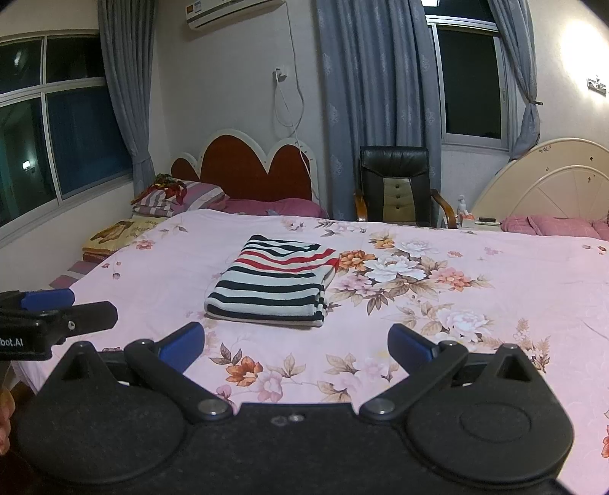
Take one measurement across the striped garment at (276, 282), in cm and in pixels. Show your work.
Real span: about 22.0 cm
Opposite edges: (222, 274), (325, 290)
Span in the image = sqrt((325 - 222)^2 + (290 - 274)^2) = 104 px
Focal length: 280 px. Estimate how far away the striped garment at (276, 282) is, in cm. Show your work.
Depth = focal length * real span / span in the image = 280 * 22.0 / 104 = 59.2 cm
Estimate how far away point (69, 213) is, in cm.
160.2
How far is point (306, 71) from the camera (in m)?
1.765
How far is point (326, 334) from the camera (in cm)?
48.6
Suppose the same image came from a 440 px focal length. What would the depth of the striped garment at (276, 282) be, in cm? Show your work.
Depth = focal length * real span / span in the image = 440 * 22.0 / 104 = 93.1 cm
